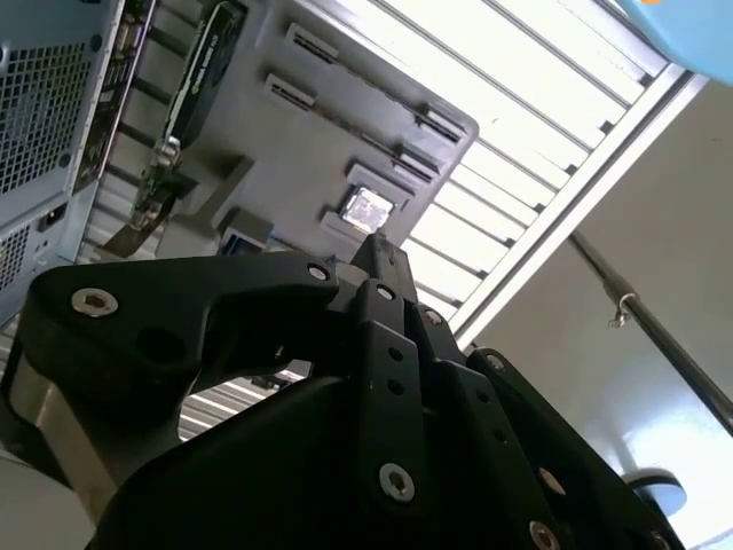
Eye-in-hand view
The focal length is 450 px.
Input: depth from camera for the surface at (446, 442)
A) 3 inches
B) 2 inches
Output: A
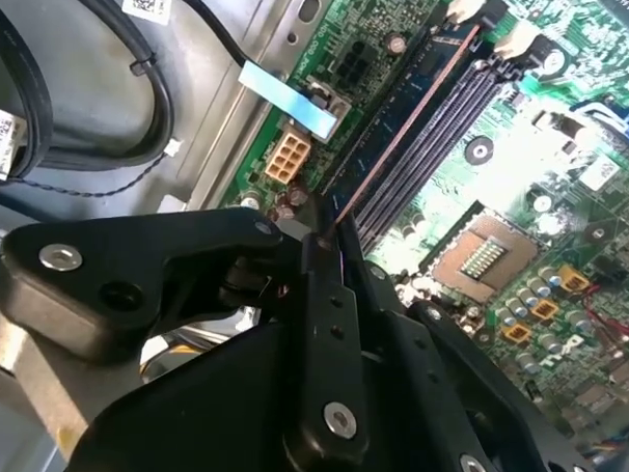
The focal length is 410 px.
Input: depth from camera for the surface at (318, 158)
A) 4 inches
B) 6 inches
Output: B
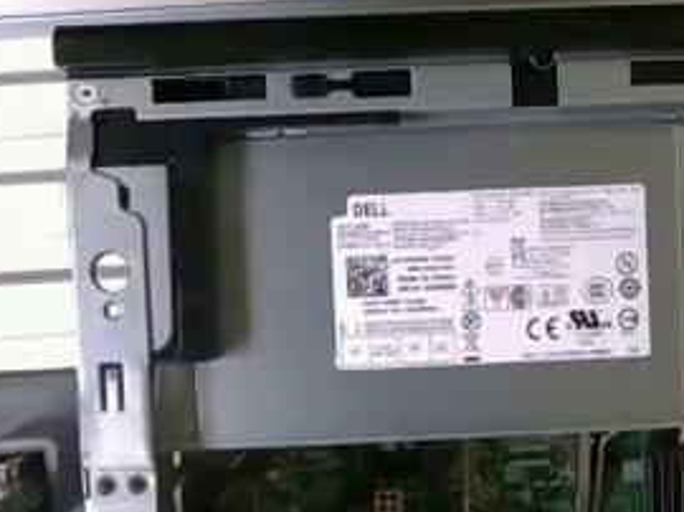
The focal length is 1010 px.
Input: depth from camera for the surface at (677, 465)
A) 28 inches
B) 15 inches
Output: B
